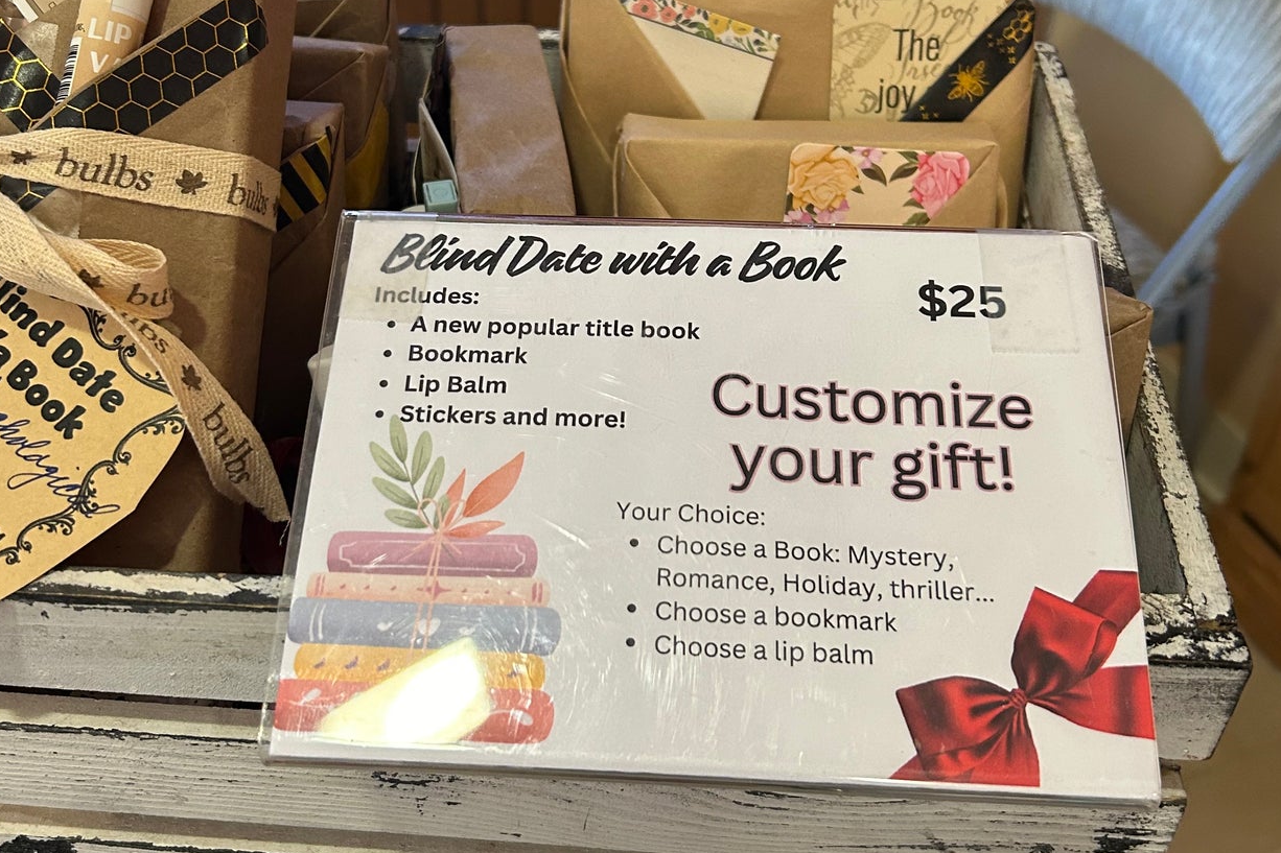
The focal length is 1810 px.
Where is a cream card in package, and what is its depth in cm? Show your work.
Location: (715, 511)
Opposite edges: (298, 487), (1132, 541)
Size in pixels = sqrt((1132 - 298)**2 + (541 - 487)**2) = 836 px
True size ~ 25.3 cm
Distance = focal length * true size / size in pixels = 1810 * 25.3 / 836 = 54.8 cm
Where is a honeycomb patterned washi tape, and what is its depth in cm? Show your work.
Location: (169, 70)
Opposite edges: (43, 126), (264, 14)
Size in pixels = sqrt((264 - 43)**2 + (126 - 14)**2) = 248 px
True size ~ 8.2 cm
Distance = focal length * true size / size in pixels = 1810 * 8.2 / 248 = 59.8 cm
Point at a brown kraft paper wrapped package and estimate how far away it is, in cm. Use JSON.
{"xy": [135, 98], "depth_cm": 59.8}
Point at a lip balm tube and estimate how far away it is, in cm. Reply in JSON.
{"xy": [109, 14], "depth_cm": 60.2}
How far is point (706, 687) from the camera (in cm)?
52.6
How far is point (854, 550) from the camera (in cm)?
54.2
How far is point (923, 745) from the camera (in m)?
0.516
